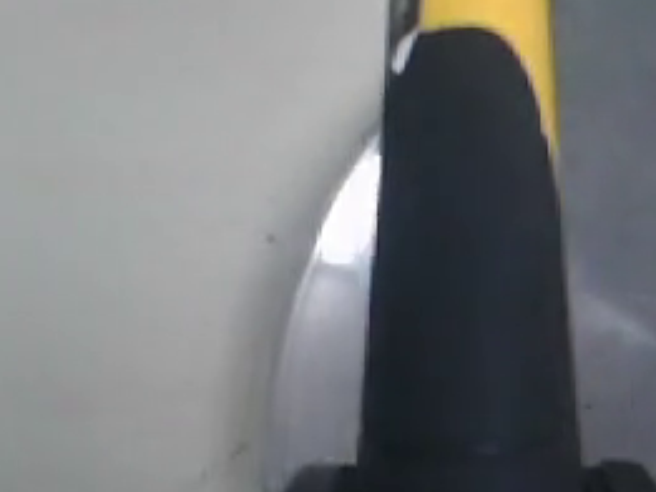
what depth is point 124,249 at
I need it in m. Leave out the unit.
0.40

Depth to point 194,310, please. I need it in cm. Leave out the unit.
37

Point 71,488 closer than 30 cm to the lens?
nope

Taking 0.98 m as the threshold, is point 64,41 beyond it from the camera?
nope

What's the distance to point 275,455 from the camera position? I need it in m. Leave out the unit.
0.31

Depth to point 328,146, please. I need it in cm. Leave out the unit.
36

